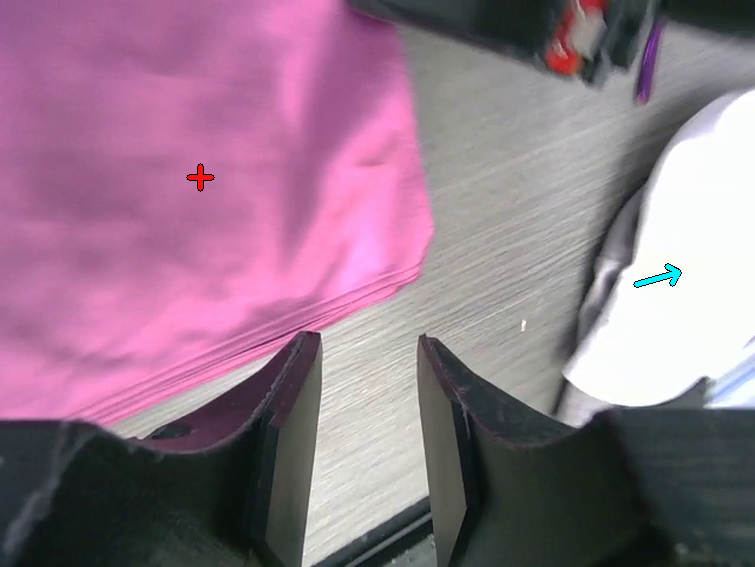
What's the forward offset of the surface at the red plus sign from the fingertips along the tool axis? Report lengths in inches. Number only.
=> 2.6
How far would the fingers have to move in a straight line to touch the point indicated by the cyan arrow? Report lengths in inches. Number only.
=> 9.5
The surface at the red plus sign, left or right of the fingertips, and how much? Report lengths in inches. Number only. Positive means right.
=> -2.6
